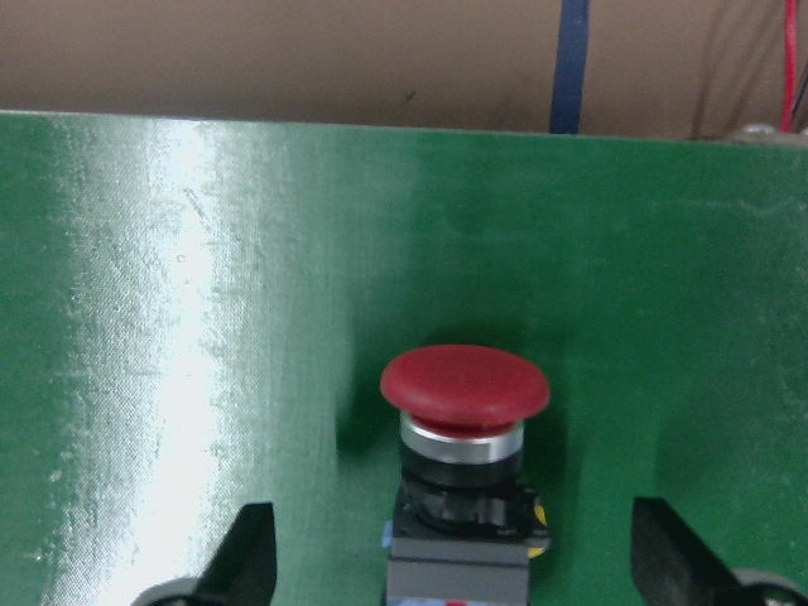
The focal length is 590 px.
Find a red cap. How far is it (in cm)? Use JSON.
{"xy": [458, 390], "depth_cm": 13.5}
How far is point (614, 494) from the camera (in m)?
0.162
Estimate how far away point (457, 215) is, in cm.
15.0
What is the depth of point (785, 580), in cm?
16.1
